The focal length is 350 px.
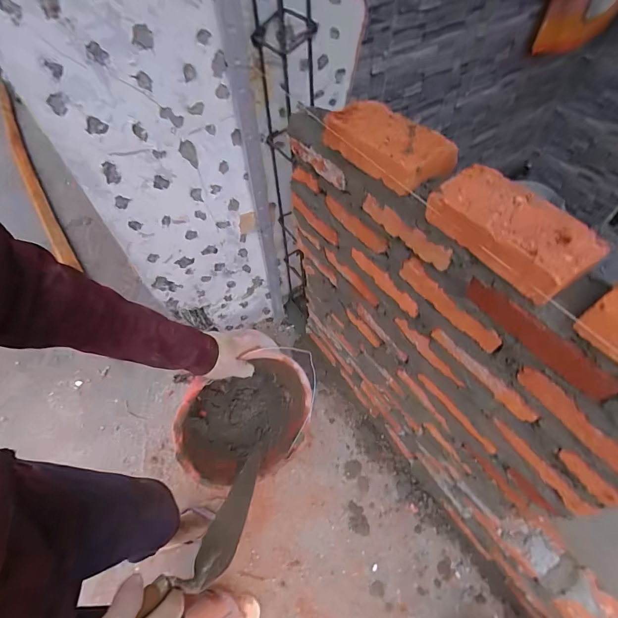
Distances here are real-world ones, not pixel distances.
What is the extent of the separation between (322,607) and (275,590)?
132 mm

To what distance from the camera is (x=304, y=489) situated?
42.66 inches

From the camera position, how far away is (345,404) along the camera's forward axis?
121.3cm

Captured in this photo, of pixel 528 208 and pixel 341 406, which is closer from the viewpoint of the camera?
pixel 528 208

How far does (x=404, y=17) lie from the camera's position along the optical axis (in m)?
0.845

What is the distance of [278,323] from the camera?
4.653 feet

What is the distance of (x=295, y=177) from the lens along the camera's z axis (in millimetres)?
769

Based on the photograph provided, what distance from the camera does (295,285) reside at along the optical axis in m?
1.348

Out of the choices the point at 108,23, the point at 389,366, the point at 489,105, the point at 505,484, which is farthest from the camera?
the point at 489,105

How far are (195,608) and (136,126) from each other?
3.794 feet

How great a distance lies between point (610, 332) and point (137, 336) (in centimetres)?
53.1

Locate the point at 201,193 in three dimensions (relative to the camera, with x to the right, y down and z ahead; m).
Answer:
(-0.271, -0.291, 0.876)

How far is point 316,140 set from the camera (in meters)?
0.620

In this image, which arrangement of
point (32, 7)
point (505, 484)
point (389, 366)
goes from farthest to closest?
point (389, 366), point (505, 484), point (32, 7)

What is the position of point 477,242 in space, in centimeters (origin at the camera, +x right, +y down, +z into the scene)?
(20.7, -8.1, 42.7)

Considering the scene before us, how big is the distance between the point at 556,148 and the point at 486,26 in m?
0.844

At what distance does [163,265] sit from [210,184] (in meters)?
0.261

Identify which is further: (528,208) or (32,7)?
(32,7)

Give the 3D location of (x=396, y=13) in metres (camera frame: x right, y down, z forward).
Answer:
(0.209, -0.704, 0.824)

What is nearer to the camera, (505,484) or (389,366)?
(505,484)

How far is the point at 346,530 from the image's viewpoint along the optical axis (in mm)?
1020

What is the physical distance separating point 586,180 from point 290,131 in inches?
59.40

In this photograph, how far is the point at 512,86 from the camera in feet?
4.027
